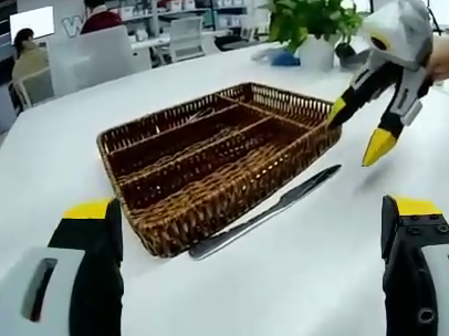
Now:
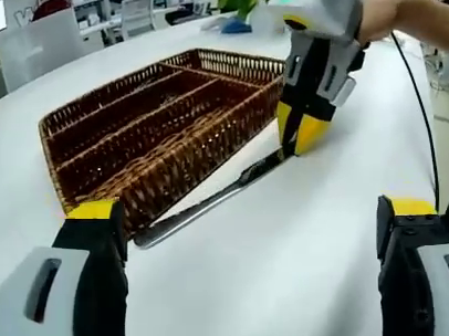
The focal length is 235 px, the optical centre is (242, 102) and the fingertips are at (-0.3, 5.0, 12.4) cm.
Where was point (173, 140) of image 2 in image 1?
[228, 169]
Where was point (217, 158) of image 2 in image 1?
[267, 189]
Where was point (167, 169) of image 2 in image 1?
[226, 196]
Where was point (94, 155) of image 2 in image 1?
[156, 176]
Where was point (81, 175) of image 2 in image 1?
[141, 191]
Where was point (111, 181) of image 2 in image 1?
[168, 200]
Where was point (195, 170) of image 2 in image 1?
[248, 198]
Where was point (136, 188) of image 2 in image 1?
[198, 210]
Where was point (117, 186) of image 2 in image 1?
[175, 205]
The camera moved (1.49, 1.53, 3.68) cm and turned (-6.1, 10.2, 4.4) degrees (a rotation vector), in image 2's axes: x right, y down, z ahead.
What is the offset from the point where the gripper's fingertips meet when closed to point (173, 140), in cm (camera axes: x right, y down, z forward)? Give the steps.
In image 1: (228, 169)
Lens distortion: too large to triangulate
Depth ≈ 27.7 cm
Right of the camera ≈ -8.5 cm
Down from the camera ≈ 4.8 cm
Offset = (right, down, depth) − fingertips = (-8.5, 4.8, 27.7) − (-0.3, 5.0, 12.4) = (-8.2, -0.2, 15.3) cm
Would closing now pinch that exact spot? no
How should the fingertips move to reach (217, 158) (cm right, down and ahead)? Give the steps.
In image 1: (267, 189)
Lens distortion: too large to triangulate
Depth ≈ 23.8 cm
Right of the camera ≈ -2.6 cm
Down from the camera ≈ 5.9 cm
Offset = (right, down, depth) − fingertips = (-2.6, 5.9, 23.8) − (-0.3, 5.0, 12.4) = (-2.3, 0.9, 11.4) cm
Would closing now pinch that exact spot? no
